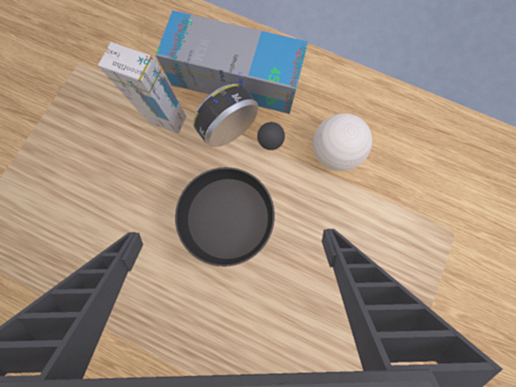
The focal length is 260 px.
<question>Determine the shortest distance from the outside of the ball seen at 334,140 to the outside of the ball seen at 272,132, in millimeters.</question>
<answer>38 mm</answer>
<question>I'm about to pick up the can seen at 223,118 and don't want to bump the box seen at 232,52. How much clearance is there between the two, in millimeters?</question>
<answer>7 mm</answer>
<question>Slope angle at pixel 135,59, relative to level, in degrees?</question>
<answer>0 deg</answer>
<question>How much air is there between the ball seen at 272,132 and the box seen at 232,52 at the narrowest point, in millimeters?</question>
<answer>30 mm</answer>
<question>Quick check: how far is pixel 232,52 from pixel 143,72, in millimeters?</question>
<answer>127 mm</answer>
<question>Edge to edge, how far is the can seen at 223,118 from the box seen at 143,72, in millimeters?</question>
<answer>33 mm</answer>
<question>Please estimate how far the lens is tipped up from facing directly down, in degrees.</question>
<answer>11 deg</answer>
